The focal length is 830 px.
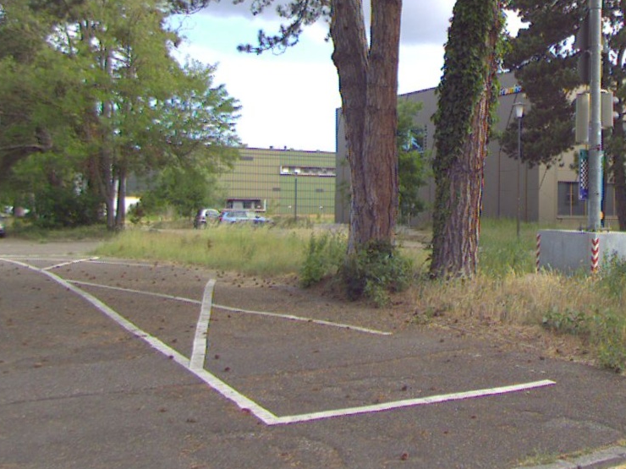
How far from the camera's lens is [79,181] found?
140 feet

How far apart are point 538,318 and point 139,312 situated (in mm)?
4656

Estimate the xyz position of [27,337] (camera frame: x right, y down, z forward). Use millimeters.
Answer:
(-2788, 969, 8619)

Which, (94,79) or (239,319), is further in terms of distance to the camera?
(94,79)

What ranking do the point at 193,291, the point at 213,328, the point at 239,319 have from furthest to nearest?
the point at 193,291 → the point at 239,319 → the point at 213,328

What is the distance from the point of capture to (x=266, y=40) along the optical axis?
18179 mm

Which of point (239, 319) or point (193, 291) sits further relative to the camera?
point (193, 291)

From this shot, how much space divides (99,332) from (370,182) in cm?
513

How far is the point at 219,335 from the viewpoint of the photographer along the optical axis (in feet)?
28.3

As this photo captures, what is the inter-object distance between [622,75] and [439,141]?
24.2m

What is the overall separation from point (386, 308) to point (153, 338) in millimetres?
3158

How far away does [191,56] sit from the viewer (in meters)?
39.7

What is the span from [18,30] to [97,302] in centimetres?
3574

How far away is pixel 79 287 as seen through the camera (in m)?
12.1

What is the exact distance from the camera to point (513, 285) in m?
11.9

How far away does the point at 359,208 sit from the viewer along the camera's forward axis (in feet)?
41.5

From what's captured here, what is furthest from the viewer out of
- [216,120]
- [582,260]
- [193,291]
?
[216,120]

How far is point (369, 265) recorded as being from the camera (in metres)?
11.8

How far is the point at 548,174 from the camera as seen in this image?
50.4 m

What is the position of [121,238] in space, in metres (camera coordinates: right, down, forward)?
(-5.81, 0.10, 26.39)

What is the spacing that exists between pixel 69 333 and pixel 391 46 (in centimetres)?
617

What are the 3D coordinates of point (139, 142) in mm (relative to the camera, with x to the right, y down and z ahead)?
(-9712, -5026, 48212)

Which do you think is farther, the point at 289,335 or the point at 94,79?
the point at 94,79
